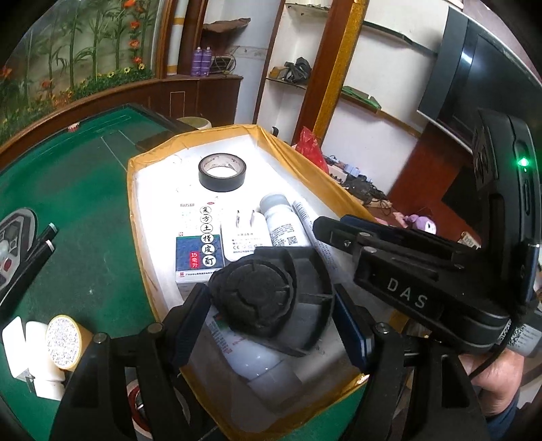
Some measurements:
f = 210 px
Q1. If I'm looking through this camera, how far away is the medicine carton at pixel (200, 244), in millimetres? Roughly is fine.
A1. 142 millimetres

Q2. Tell which is farther away: point (196, 307) or the white marker at pixel (301, 212).
A2. the white marker at pixel (301, 212)

Q3. What's the depth of the black tape roll at pixel (222, 171) in this frame, in millimetres? Roughly is fine.
A3. 240 millimetres

Q4. In three-dimensional space, how far apart are the white plug adapter at pixel (244, 241) and the black tape roll at pixel (222, 171), in millimetres? Roughly is fine.
A4. 115 millimetres

Q5. Which sits further from the lens, the larger white bottle at pixel (264, 360) or the white plug adapter at pixel (244, 241)?
A5. the white plug adapter

